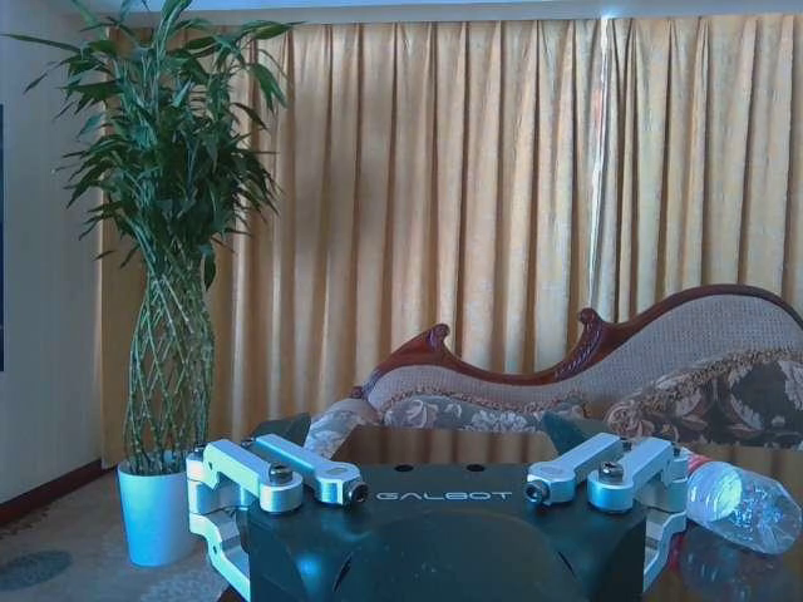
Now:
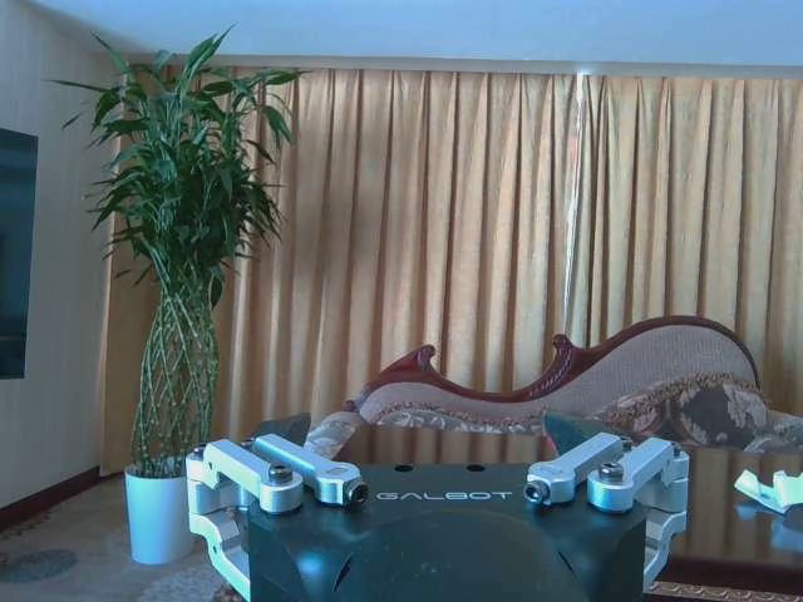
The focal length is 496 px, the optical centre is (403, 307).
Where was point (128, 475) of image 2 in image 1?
[121, 473]
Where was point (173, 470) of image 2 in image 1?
[170, 466]
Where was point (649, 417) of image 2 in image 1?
[693, 399]
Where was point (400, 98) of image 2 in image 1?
[405, 53]
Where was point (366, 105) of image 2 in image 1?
[368, 63]
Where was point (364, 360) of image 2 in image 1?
[373, 341]
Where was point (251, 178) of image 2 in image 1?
[240, 145]
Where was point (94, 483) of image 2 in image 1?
[95, 477]
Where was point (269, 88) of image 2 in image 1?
[260, 44]
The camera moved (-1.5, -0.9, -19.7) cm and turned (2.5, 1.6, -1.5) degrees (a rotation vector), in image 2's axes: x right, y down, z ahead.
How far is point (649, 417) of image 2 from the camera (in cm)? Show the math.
Match in image 1: (693, 399)
Lens distortion: small
Without the rotation = (693, 399) rotated by (-2.5, -1.6, 1.5) degrees = (675, 427)
Disparity in x = 675 - 649 = 26 px
Pixels from centre = 675 - 403 = 272 px
Depth = (focal length * move right - pixels from centre * move ahead) / disparity = (496 * (-1.5) - 272 * (-19.7)) / 26 = (-744 - (-5358.4)) / 26 = 4614.4 / 26 = 177.5 cm
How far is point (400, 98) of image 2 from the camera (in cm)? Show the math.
Match in image 1: (405, 53)
Lens distortion: small
Without the rotation = (405, 53) rotated by (-2.5, -1.6, 1.5) degrees = (397, 80)
Disparity in y = 80 - 98 = -18 px
Pixels from centre = 80 - 307 = -227 px
Depth = (focal length * move down - pixels from centre * move ahead) / disparity = (496 * (-0.9) - (-227) * (-19.7)) / (-18) = (-446.4 - 4471.9) / (-18) = -4918.3 / (-18) = 273.2 cm
